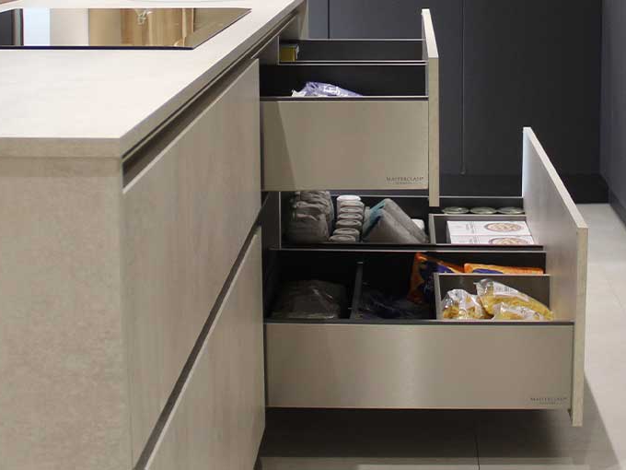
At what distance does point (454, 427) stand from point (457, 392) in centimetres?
29

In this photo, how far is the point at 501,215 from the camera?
294cm

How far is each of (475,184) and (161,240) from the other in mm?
3668

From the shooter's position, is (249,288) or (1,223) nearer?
(1,223)

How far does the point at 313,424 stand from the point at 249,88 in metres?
0.94

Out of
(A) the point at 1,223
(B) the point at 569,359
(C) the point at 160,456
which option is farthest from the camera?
(B) the point at 569,359

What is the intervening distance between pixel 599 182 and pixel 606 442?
241 cm

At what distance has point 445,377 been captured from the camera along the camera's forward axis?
7.00 feet

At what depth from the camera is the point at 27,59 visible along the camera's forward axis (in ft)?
4.64

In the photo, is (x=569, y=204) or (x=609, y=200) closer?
(x=569, y=204)

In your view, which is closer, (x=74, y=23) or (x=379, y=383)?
(x=74, y=23)

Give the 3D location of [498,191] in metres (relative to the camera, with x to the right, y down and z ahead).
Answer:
(0.80, -0.19, 4.68)

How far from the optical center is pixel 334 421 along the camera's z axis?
246cm

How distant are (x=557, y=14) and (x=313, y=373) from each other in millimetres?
2844

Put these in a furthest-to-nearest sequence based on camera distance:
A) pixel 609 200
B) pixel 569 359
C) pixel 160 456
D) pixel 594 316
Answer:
pixel 609 200, pixel 594 316, pixel 569 359, pixel 160 456

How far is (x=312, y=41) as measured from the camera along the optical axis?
2.91 meters

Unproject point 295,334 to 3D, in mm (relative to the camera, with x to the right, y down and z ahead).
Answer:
(-35, 195, 2138)

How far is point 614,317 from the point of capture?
3.10 meters

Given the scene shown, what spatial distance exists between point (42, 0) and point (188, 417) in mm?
1381

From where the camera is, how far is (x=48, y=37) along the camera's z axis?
1.61 meters

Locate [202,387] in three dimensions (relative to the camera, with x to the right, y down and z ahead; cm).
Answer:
(-14, 19, 139)

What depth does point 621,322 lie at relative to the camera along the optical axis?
306 centimetres

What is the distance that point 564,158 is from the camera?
4594 mm
